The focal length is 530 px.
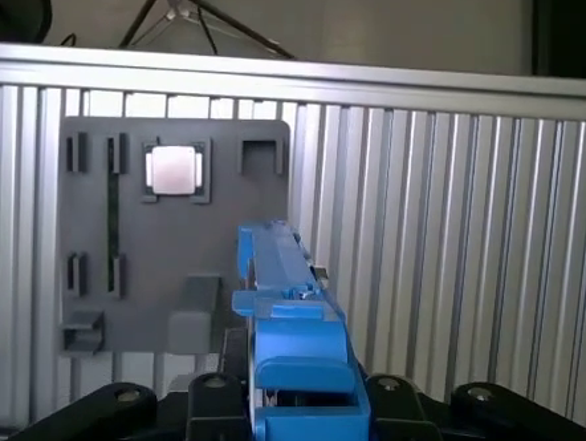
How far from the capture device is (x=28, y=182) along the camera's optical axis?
457 mm

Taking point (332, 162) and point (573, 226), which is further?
point (573, 226)

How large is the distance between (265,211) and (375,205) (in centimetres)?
10.2

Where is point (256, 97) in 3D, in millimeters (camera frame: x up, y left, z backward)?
(112, 34, -473)

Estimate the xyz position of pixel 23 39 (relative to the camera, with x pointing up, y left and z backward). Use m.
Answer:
(0.433, 0.646, -1.174)

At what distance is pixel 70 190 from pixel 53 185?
19mm

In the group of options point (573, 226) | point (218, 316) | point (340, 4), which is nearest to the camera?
point (218, 316)

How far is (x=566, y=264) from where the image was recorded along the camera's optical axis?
0.520 meters

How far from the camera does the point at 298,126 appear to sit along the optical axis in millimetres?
482

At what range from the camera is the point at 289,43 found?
1254 mm

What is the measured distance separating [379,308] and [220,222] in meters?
0.168

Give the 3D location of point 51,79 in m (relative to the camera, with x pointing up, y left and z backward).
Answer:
(0.128, 0.220, -0.451)

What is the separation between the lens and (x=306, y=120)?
48.1cm

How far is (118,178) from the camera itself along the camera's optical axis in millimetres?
460

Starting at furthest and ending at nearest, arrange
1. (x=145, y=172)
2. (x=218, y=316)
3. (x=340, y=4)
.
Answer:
1. (x=340, y=4)
2. (x=218, y=316)
3. (x=145, y=172)

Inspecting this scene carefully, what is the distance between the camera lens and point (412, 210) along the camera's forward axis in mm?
499

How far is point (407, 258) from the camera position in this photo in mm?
501

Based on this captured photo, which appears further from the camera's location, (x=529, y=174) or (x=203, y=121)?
(x=529, y=174)

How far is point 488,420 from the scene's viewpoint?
11.5cm

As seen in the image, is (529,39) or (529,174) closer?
(529,174)

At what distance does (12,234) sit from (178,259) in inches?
6.11

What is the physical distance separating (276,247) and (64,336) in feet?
1.054
